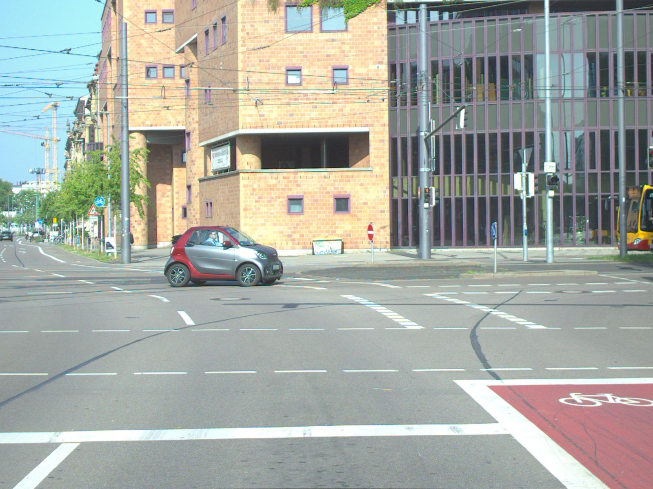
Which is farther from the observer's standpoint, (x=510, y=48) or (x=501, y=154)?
(x=501, y=154)

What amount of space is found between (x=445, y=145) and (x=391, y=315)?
136 feet

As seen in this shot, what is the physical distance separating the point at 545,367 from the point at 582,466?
6.29 metres

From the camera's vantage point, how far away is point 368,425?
10.4 m

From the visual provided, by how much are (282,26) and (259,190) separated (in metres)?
8.50

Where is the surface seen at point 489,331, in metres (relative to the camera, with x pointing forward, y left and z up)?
(20.13, -2.34, -1.24)

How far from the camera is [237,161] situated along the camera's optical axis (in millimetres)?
76902

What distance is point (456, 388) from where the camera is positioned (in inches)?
505

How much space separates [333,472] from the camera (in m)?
8.42

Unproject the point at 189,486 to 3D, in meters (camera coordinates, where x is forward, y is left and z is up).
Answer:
(8.02, 0.78, -1.38)

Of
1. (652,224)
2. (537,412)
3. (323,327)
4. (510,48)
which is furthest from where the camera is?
(510,48)

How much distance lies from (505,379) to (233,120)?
6474 centimetres

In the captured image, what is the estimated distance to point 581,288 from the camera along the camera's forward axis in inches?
1228

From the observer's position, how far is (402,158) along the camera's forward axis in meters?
72.6

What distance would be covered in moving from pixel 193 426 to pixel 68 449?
1342mm

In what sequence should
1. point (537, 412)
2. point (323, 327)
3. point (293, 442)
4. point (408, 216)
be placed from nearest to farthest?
point (293, 442), point (537, 412), point (323, 327), point (408, 216)

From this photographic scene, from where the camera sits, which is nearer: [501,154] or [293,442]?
[293,442]

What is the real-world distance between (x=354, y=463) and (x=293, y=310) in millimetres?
15453

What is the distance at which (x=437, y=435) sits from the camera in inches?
393

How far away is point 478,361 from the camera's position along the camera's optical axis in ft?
50.6

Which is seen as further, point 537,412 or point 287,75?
point 287,75

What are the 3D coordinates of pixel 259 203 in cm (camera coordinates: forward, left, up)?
(7251, 348, 214)

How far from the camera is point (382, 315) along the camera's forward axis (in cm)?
2314
